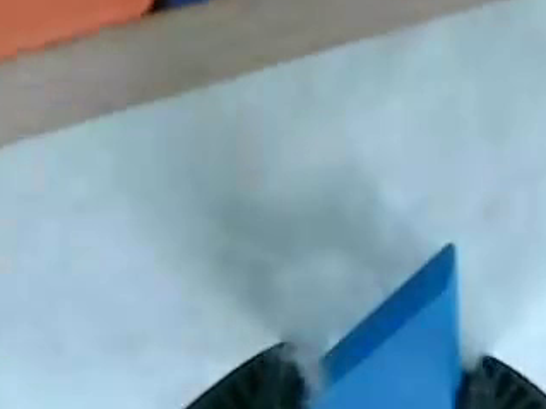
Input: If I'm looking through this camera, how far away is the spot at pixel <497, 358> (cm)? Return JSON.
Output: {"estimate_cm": 12.5}
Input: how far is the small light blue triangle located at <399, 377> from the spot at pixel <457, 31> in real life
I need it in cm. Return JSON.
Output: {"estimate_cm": 5.2}
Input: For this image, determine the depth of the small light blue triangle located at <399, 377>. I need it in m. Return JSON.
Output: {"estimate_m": 0.115}
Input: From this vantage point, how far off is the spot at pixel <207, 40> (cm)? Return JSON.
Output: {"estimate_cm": 10.3}
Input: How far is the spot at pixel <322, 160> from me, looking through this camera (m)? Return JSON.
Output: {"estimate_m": 0.116}
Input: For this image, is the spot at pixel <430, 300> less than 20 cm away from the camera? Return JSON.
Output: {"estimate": true}
